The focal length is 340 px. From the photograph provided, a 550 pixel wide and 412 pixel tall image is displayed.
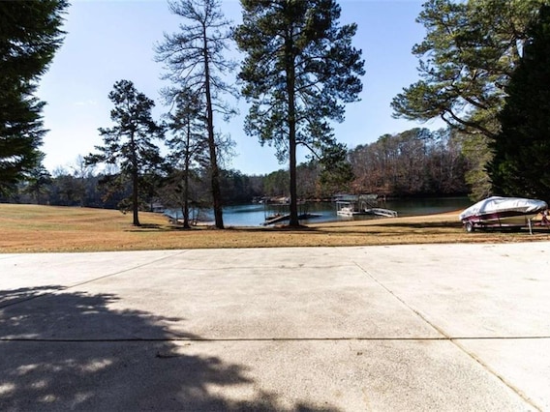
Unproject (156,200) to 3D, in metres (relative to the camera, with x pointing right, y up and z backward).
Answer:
(-12.05, 0.54, -34.32)

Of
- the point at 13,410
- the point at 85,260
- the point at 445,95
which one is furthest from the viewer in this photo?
the point at 445,95

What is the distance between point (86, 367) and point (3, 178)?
4304 mm

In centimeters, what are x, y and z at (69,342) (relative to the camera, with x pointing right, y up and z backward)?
(-191, -127, -312)

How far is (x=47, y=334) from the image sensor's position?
11.0 feet

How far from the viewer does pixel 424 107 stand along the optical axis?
18033 millimetres

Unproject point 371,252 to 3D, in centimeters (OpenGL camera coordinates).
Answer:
(227, -111, -810)

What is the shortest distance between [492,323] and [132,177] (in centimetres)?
2954

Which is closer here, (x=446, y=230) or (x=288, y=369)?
(x=288, y=369)

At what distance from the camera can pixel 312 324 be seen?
3.45 meters

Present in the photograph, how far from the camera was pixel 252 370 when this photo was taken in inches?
99.6

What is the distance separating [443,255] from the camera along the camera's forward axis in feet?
24.2

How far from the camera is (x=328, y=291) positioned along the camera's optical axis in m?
4.69

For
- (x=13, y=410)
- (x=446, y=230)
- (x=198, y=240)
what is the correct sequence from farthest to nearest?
(x=446, y=230)
(x=198, y=240)
(x=13, y=410)

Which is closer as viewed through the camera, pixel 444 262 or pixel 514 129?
pixel 444 262

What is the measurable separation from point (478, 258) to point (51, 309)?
7354mm

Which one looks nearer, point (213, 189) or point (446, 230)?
point (446, 230)

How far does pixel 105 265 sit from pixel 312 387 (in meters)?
6.35

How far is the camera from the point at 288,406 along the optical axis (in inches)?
81.7

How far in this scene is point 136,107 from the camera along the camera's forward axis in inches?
1110

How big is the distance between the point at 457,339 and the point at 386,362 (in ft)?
2.77

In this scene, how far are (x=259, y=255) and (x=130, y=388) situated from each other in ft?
19.2

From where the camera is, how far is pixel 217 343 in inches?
119
